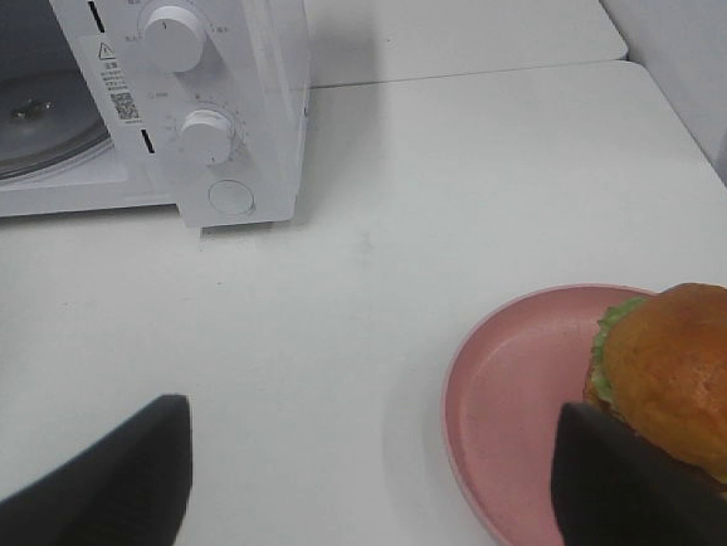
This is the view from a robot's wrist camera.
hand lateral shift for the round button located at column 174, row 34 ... 11.8 cm left.
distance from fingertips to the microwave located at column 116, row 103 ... 39.6 cm.
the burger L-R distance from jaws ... 14.4 cm right.
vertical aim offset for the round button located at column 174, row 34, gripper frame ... 7.3 cm up.
